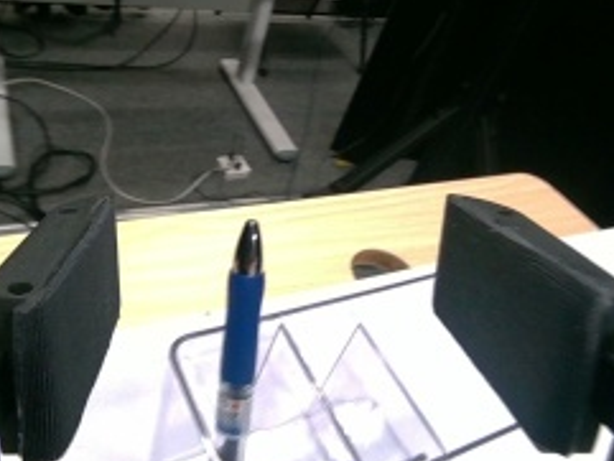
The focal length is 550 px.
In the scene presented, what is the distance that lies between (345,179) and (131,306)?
1134 millimetres

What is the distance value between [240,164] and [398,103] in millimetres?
423

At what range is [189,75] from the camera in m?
1.71

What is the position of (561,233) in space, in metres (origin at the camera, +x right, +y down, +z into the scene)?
(0.223, 0.002, 0.517)

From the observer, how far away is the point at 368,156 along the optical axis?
1.48 meters

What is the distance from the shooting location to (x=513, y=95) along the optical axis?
1.29 m

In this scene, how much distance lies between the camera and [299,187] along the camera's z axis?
146.7 centimetres

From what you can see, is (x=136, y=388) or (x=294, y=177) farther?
(x=294, y=177)

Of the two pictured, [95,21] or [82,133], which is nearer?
[82,133]

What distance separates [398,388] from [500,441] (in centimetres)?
13.2

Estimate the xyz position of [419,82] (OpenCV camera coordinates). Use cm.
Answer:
(24.8, -33.4, 128.6)

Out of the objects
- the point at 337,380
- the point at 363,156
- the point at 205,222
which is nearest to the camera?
the point at 337,380

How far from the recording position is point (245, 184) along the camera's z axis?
4.645 feet

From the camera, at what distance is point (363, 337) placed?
22.1cm

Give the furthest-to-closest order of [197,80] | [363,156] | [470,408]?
[197,80]
[363,156]
[470,408]

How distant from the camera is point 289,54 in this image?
6.611 ft

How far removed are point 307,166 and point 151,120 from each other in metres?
0.45

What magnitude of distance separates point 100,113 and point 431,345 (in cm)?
133.2

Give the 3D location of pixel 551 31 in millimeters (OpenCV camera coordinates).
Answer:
(497, -409, 1196)

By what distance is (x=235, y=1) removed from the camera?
152.9 cm

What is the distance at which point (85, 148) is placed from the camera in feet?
4.35

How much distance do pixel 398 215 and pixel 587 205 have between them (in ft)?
2.88

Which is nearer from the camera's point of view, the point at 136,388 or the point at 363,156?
the point at 136,388
